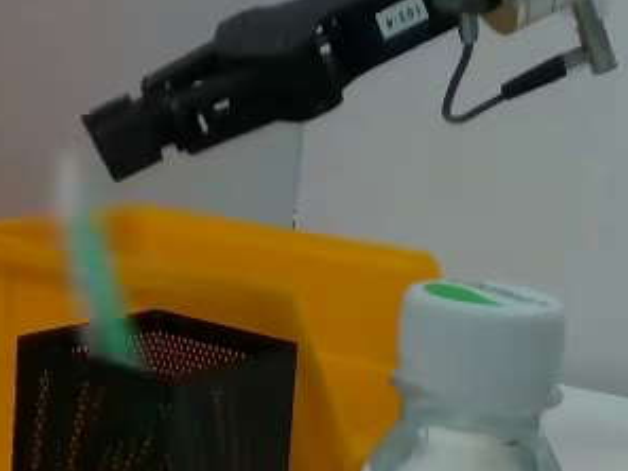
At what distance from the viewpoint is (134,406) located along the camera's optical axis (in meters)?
0.435

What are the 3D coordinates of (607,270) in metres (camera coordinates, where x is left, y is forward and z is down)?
(-0.204, 0.887, 0.025)

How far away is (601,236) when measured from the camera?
0.886 meters

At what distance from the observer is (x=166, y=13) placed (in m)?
0.791

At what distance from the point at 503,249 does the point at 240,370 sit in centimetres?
48.8

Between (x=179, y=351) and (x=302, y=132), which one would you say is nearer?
(x=179, y=351)

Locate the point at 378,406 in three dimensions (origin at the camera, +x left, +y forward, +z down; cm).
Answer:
(-3.2, 64.2, 8.5)

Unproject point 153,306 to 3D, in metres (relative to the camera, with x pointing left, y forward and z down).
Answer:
(0.068, 0.557, 0.030)

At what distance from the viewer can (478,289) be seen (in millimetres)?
244

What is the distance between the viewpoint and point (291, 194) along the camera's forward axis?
3.122ft

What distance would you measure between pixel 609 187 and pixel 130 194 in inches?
12.89

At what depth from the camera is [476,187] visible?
2.997 ft

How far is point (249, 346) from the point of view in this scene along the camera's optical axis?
0.492 m

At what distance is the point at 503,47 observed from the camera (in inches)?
35.16

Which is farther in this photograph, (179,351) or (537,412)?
(179,351)

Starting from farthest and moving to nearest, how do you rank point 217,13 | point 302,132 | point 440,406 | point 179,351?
point 302,132, point 217,13, point 179,351, point 440,406

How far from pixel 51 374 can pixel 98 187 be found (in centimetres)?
31.7

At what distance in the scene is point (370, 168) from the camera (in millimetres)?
939

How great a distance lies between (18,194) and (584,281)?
0.398 meters

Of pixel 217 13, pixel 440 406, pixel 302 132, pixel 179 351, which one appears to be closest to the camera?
pixel 440 406

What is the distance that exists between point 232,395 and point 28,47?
1.033 feet

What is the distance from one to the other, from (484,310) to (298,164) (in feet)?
2.380
